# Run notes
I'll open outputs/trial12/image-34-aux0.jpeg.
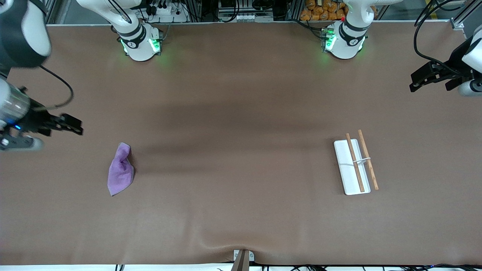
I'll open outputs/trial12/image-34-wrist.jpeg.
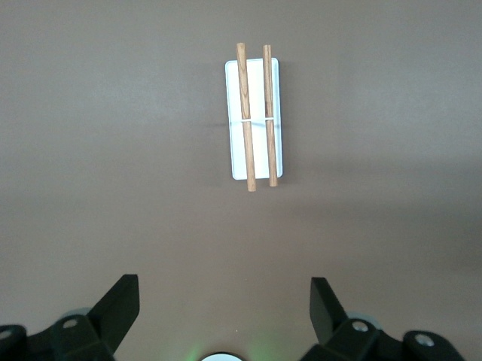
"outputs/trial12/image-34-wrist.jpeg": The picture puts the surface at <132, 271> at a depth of 67.7 centimetres.
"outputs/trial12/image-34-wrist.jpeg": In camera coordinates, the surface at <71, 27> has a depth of 57.9 centimetres.
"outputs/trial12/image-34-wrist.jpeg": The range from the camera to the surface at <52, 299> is 69.5 centimetres.
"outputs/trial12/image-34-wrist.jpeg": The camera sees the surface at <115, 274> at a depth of 68.0 centimetres.
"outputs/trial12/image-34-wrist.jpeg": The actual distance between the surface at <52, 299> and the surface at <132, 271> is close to 21.5 centimetres.
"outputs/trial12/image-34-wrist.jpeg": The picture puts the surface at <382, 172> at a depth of 61.9 centimetres.
